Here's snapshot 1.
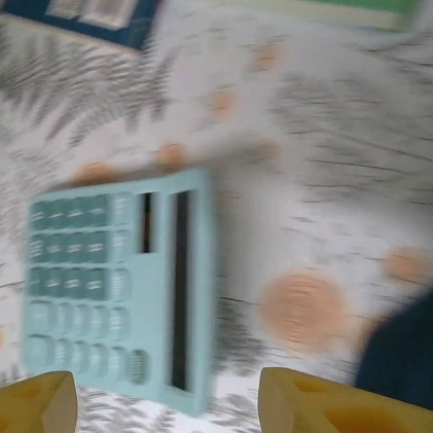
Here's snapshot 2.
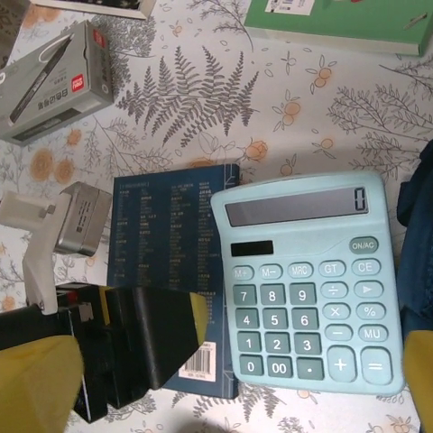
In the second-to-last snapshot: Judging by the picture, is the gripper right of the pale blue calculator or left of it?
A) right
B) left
A

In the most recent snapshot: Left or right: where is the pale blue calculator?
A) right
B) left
A

